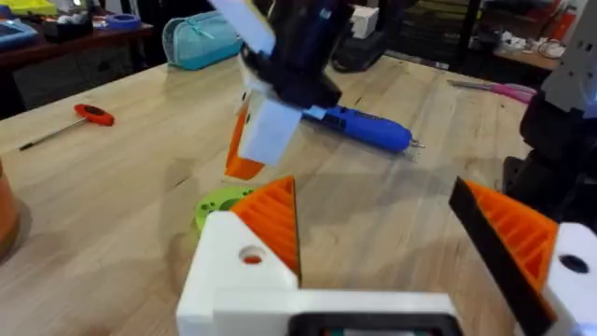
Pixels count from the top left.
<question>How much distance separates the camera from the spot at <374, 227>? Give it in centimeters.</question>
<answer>Somewhere near 40.4 cm.</answer>
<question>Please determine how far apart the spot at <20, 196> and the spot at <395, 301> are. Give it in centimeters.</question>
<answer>Close to 46.0 cm.</answer>
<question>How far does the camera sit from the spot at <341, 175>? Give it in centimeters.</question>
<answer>About 47.9 cm from the camera.</answer>
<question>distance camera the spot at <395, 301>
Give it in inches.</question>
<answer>That's 3.3 in.</answer>
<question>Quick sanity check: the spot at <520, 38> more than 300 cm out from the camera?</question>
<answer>No.</answer>
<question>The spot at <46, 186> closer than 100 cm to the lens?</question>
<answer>Yes.</answer>
